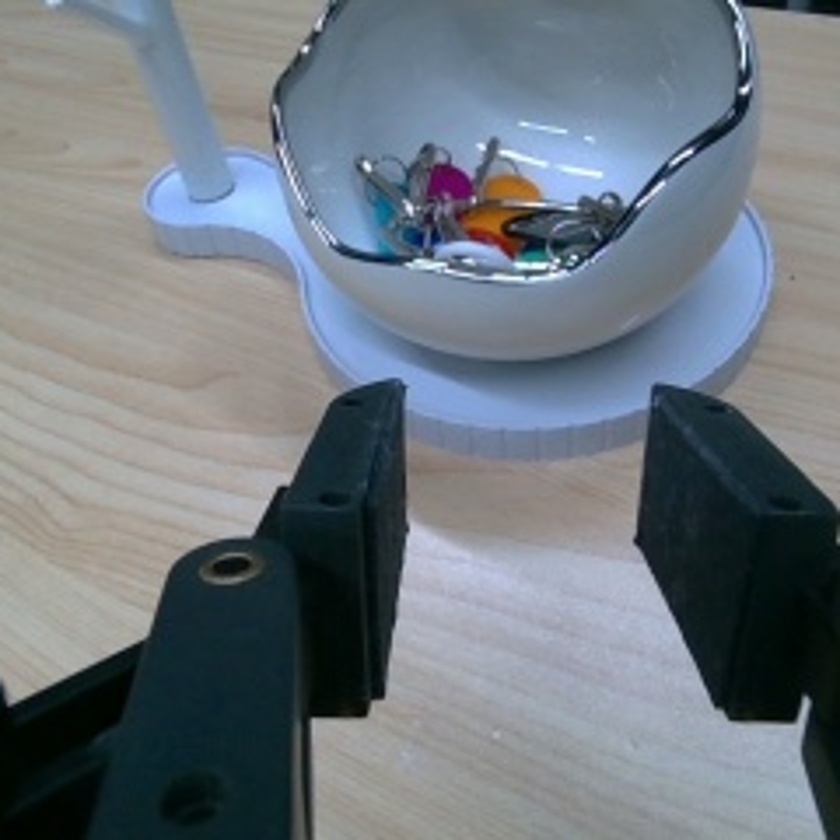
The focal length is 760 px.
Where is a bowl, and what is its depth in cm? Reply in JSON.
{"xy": [575, 103], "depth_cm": 26.0}
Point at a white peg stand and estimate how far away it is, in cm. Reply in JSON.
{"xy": [551, 411], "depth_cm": 22.9}
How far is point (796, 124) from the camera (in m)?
0.336
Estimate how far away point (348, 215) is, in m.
0.235
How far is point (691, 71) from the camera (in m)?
0.220
